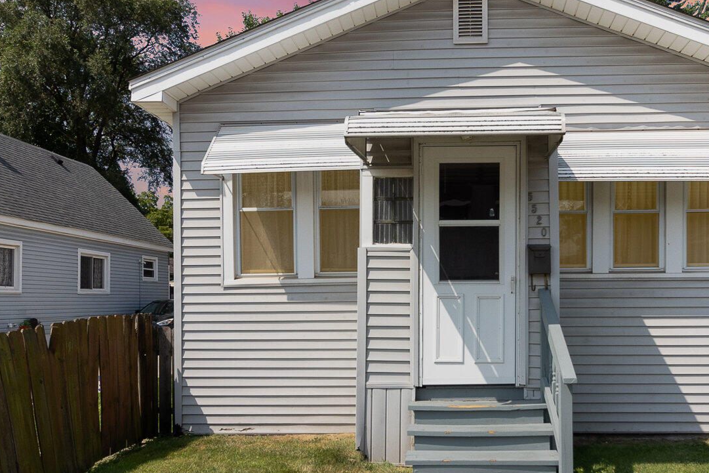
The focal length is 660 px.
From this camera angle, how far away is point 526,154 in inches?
242

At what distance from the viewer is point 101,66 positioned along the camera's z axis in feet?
105

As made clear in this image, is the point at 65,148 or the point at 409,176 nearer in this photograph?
the point at 409,176

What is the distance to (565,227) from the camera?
7.18m

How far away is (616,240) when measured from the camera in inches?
280

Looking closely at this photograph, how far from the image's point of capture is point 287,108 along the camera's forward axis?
24.3 ft

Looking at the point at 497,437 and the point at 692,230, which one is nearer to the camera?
the point at 497,437

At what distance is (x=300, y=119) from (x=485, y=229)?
2.50m

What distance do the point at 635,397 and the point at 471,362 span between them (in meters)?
2.18

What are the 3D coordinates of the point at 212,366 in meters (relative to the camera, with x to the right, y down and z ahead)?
(-1.56, 1.45, 7.43)

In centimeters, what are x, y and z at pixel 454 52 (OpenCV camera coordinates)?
(110, -199, 721)

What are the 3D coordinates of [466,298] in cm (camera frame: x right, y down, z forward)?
(105, 58, 607)

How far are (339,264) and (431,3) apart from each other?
118 inches

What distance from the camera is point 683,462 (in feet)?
18.7

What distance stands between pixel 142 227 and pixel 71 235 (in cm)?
488

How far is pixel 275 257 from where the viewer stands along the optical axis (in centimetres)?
751

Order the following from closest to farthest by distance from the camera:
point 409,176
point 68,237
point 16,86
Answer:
1. point 409,176
2. point 68,237
3. point 16,86

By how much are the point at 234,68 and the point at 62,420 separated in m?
3.93

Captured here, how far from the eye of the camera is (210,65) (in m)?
7.22

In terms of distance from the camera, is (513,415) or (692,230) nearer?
(513,415)

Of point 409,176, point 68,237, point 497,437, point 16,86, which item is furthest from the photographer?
point 16,86

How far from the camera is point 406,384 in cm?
604

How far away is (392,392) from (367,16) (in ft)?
13.0
